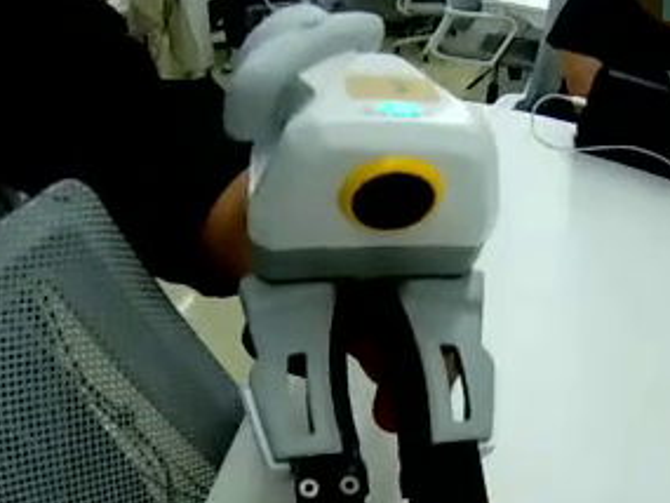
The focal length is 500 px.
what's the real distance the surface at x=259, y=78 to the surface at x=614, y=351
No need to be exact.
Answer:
Approximately 11 inches
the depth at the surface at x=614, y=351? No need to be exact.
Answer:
Approximately 12 inches
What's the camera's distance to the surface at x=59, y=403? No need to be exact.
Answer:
Approximately 8 inches
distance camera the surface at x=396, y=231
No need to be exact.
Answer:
Approximately 6 inches
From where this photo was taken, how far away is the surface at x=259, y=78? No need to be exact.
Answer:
Approximately 5 inches
